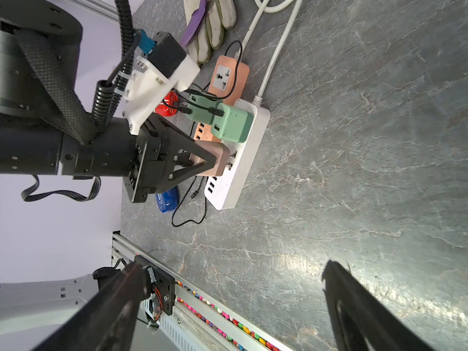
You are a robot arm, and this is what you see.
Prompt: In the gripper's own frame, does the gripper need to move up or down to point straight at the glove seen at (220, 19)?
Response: The gripper should go up.

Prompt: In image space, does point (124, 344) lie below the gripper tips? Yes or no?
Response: Yes.

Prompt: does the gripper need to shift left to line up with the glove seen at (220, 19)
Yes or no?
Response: yes

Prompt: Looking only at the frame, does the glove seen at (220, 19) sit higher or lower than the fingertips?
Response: The glove seen at (220, 19) is higher in the frame.

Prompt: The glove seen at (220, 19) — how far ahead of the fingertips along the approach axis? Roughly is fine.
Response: 0.39 meters ahead.

